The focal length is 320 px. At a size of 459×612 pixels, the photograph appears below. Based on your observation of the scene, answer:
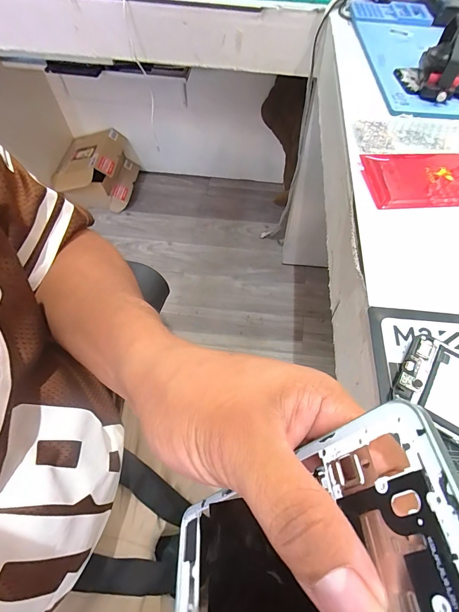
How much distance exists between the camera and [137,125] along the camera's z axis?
4.282 ft

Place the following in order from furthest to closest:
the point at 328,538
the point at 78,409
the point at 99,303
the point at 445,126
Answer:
1. the point at 445,126
2. the point at 78,409
3. the point at 99,303
4. the point at 328,538

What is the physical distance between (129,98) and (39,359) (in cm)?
122.7

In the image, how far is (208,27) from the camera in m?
0.69

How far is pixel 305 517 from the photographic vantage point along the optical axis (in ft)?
0.30

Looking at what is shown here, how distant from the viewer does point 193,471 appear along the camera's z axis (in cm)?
11.9

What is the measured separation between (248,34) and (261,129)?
569 mm

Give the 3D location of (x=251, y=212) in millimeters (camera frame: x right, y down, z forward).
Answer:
(111, -416, 1465)

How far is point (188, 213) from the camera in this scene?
1.48m

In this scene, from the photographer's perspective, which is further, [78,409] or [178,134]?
[178,134]

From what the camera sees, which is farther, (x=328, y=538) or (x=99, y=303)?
(x=99, y=303)

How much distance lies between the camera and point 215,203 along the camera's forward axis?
151.6cm

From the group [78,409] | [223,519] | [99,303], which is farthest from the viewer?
[78,409]

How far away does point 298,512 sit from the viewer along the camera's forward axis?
92 millimetres

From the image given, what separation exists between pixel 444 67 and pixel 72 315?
0.57 meters

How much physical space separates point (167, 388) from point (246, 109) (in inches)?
49.44

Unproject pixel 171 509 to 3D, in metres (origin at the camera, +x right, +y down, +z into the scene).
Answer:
(-0.067, 0.244, 0.379)

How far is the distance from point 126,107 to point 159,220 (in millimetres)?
413

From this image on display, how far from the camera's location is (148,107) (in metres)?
1.20

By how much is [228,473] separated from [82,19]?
2.989ft

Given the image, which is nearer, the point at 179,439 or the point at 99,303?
the point at 179,439

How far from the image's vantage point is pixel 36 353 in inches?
10.30

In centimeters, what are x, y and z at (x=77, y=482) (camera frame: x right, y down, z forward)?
(-11.7, 13.9, 25.5)
